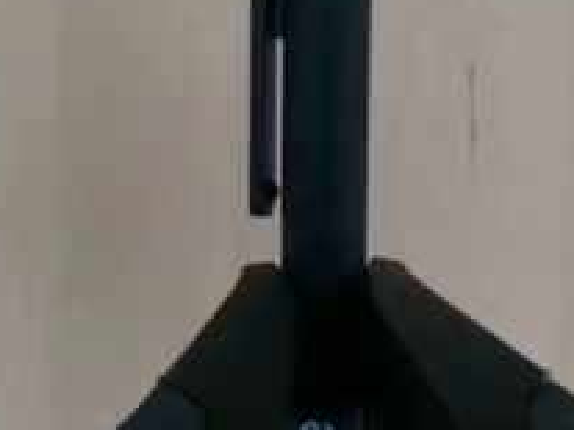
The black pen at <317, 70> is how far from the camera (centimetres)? ~9.6 cm
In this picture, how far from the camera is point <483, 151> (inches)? ~10.1 in
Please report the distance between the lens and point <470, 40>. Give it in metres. ~0.252 m
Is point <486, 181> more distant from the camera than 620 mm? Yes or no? No
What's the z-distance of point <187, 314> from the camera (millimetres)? ~252 mm
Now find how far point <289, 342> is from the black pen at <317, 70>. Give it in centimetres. ~3.0 cm
